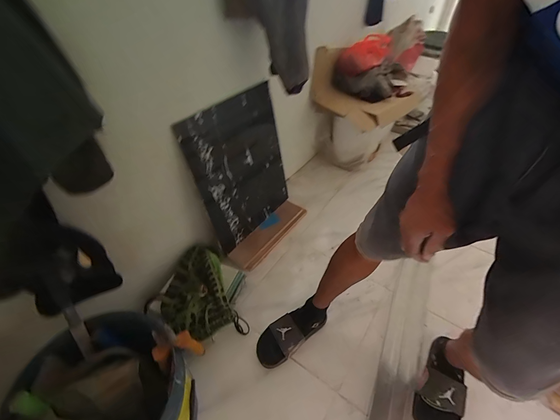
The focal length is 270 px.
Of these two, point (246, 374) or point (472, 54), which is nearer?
point (472, 54)

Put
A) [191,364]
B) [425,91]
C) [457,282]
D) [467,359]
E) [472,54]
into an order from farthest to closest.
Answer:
[425,91] > [457,282] > [191,364] > [467,359] > [472,54]

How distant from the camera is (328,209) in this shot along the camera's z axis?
4.274 ft

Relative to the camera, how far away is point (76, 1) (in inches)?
15.81

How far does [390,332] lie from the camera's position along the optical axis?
89.6 cm

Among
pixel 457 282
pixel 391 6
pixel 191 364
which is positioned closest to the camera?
pixel 191 364

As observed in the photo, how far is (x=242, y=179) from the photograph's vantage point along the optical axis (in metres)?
1.02

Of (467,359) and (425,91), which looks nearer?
(467,359)

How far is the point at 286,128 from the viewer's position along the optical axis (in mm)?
1298

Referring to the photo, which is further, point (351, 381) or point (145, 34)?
point (351, 381)

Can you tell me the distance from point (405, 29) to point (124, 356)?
6.307 ft

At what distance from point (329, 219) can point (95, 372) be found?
38.15 inches

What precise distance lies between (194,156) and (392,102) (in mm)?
948

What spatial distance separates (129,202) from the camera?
817 mm

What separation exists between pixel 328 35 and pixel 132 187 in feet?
3.71

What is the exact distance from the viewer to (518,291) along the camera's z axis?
41.5cm

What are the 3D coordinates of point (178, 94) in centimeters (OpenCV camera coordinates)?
(-34.9, -39.6, 94.2)

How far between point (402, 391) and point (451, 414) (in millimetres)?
118

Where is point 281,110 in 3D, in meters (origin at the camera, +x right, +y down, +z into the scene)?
(0.007, -0.433, 1.190)

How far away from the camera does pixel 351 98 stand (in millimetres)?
1280

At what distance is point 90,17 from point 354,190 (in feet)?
3.92

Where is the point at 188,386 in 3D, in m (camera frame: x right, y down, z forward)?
(-0.219, 0.423, 0.658)

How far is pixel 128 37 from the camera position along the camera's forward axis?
57.9 centimetres
